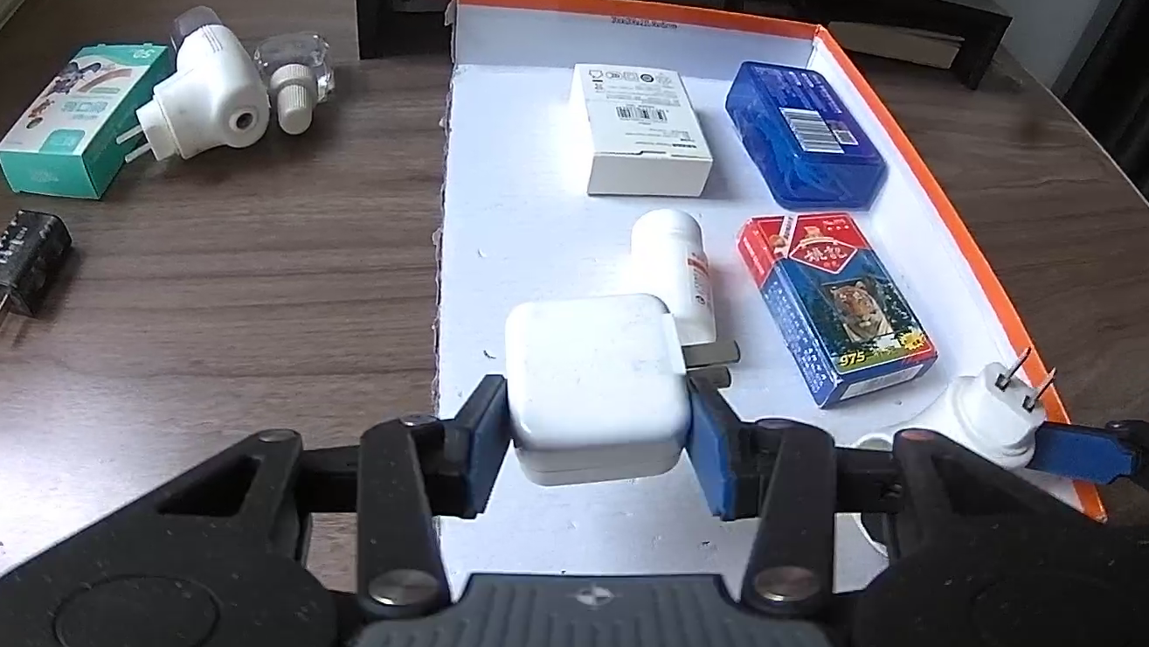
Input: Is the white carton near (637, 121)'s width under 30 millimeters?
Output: Nope.
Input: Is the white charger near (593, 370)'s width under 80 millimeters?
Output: Yep.
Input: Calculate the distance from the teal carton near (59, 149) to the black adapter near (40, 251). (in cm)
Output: 5.8 centimeters.
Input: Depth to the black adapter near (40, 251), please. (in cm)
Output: 21.3 centimeters.
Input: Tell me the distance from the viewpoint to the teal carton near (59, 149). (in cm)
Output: 23.8 centimeters.
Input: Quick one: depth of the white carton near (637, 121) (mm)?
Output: 314 millimeters.
